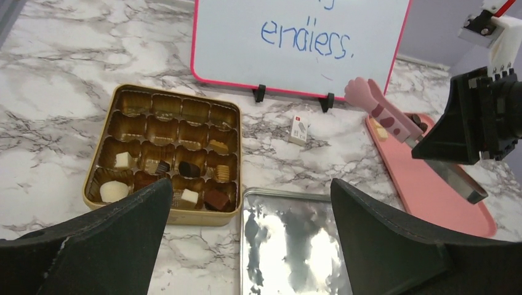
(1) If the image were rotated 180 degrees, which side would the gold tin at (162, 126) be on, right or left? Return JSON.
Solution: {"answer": "right"}
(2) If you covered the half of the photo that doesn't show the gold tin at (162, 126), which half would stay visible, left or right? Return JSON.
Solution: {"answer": "left"}
